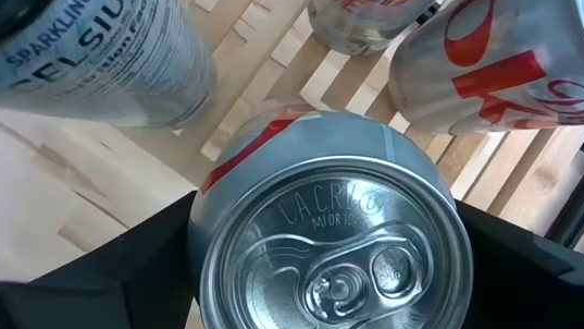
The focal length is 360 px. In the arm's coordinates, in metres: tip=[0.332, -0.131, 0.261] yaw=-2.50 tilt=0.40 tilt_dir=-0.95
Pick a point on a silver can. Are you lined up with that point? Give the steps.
Silver can: at (328, 245)
Spot straight below the gripper: (323, 208)
Offset right in the image ≈ -0.003 m
Offset up in the image ≈ -0.003 m
Image right, in the arm's axes = (cos(yaw), sin(yaw)) = (cos(-2.50), sin(-2.50)) = (-0.801, -0.598)
Image up, in the arm's axes = (-sin(yaw), cos(yaw)) = (0.598, -0.801)
Move = offset right * image right + offset up * image up = -0.003 * (-0.801, -0.598) + (-0.003) * (0.598, -0.801) = (0.001, 0.004) m
Goal = tip + move = (0.332, -0.131) + (0.001, 0.004) = (0.333, -0.127) m
Distance to move = sqrt(0.001^2 + 0.004^2) = 0.004 m
Lined up (within 0.02 m)? 0.004 < 0.02, so yes
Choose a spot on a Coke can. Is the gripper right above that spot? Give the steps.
Coke can: at (520, 60)
Spot straight below the gripper: (323, 208)
Offset right in the image ≈ 0.058 m
Offset up in the image ≈ 0.046 m
Image right, in the arm's axes = (cos(yaw), sin(yaw)) = (cos(-2.50), sin(-2.50)) = (-0.801, -0.598)
Image up, in the arm's axes = (-sin(yaw), cos(yaw)) = (0.598, -0.801)
Move = offset right * image right + offset up * image up = 0.058 * (-0.801, -0.598) + 0.046 * (0.598, -0.801) = (-0.019, -0.072) m
Goal = tip + move = (0.332, -0.131) + (-0.019, -0.072) = (0.313, -0.203) m
Distance to move = sqrt((-0.019)^2 + (-0.072)^2) = 0.074 m
Lined up (within 0.02 m)? 0.074 >= 0.02, so no
